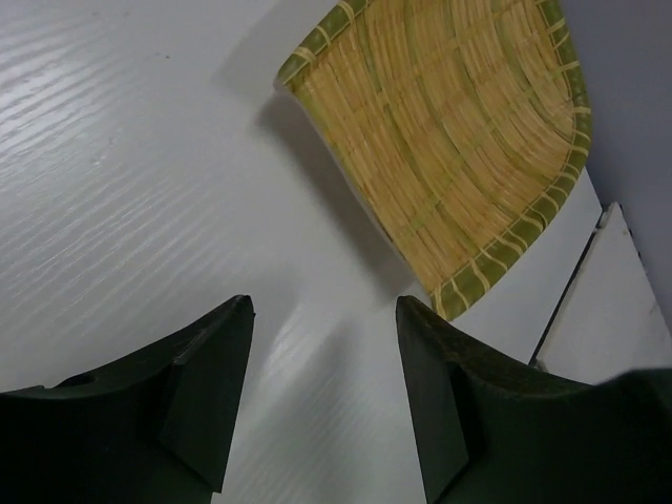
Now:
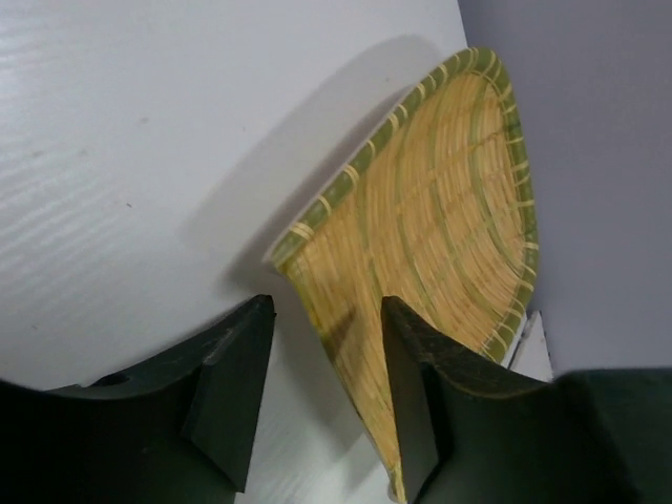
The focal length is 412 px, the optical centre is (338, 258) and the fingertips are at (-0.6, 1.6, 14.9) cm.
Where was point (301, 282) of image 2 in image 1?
[311, 103]
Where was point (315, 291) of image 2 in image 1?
[327, 114]
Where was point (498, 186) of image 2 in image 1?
[534, 53]
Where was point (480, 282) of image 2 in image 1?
[525, 152]
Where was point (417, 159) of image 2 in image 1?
[432, 23]
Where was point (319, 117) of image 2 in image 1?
out of view
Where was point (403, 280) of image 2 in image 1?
[431, 139]
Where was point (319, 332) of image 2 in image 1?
[335, 151]
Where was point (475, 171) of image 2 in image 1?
[505, 40]
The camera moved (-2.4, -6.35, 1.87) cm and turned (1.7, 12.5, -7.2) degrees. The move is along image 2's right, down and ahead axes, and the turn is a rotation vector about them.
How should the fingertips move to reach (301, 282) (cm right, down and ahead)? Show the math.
Match in image 1: (311, 103)
Lens distortion: small
Corrected for the turn = (311, 103) rotated by (-1.7, -12.5, 7.2) degrees = (239, 104)
Disparity in y = 104 - 282 = -178 px
Pixels from centre = 104 - 258 = -154 px
Depth = (focal length * move down - pixels from centre * move ahead) / disparity = (412 * (-6.35) - (-154) * 1.87) / (-178) = (-2616.2 - (-287.98)) / (-178) = -2328.22 / (-178) = 13.1 cm
Right of the camera = (x - centre x) * depth / focal length = (301 - 338) * 13.1 / 412 = -1.2 cm
Down from the camera = (y - centre y) * depth / focal length = (282 - 258) * 13.1 / 412 = 0.8 cm
From the fingertips = (right, down, depth) - fingertips = (-1.2, 0.8, 13.1) - (-0.6, 1.6, 14.9) = (-0.6, -0.8, -1.8) cm
Between the fingers? no
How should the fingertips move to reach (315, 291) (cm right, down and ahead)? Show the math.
Match in image 1: (327, 114)
Lens distortion: small
Corrected for the turn = (327, 114) rotated by (-1.7, -12.5, 7.2) degrees = (254, 118)
Disparity in y = 118 - 291 = -173 px
Pixels from centre = 118 - 258 = -140 px
Depth = (focal length * move down - pixels from centre * move ahead) / disparity = (412 * (-6.35) - (-140) * 1.87) / (-173) = (-2616.2 - (-261.8)) / (-173) = -2354.4 / (-173) = 13.6 cm
Right of the camera = (x - centre x) * depth / focal length = (315 - 338) * 13.6 / 412 = -0.8 cm
Down from the camera = (y - centre y) * depth / focal length = (291 - 258) * 13.6 / 412 = 1.1 cm
From the fingertips = (right, down, depth) - fingertips = (-0.8, 1.1, 13.6) - (-0.6, 1.6, 14.9) = (-0.2, -0.5, -1.3) cm
Between the fingers? maybe
